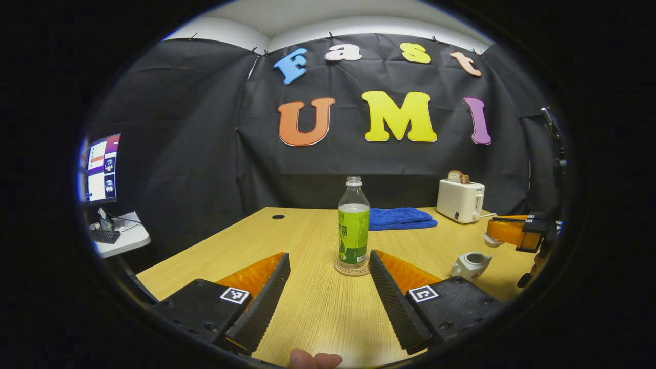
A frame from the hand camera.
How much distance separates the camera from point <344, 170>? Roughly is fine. Approx. 69cm
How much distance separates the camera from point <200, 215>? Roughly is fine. Approx. 61cm
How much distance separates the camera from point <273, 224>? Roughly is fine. Approx. 54cm
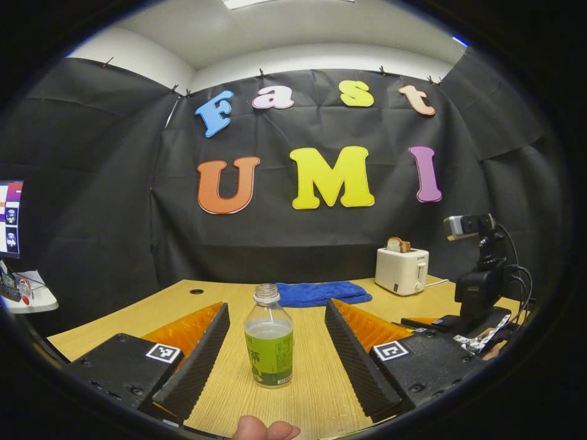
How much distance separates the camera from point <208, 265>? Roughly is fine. Approx. 74cm
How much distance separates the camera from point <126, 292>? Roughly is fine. Approx. 56cm
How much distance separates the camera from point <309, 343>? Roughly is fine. Approx. 32cm
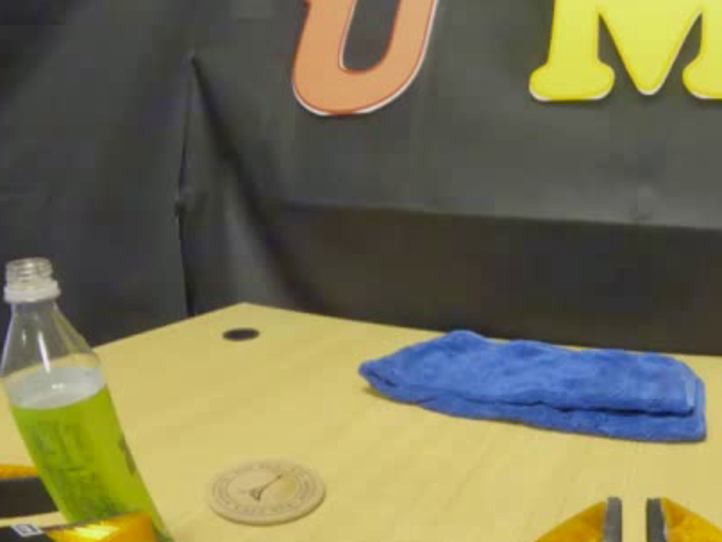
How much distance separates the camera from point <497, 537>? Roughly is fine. Approx. 34cm
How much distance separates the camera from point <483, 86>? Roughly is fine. Approx. 74cm
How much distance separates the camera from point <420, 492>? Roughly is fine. Approx. 41cm
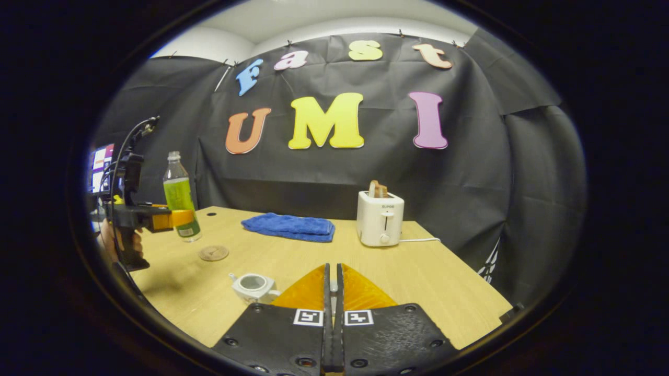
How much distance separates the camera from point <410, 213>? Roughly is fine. Approx. 70cm
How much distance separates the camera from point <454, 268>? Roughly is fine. Approx. 30cm
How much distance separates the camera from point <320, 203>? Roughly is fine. Approx. 75cm
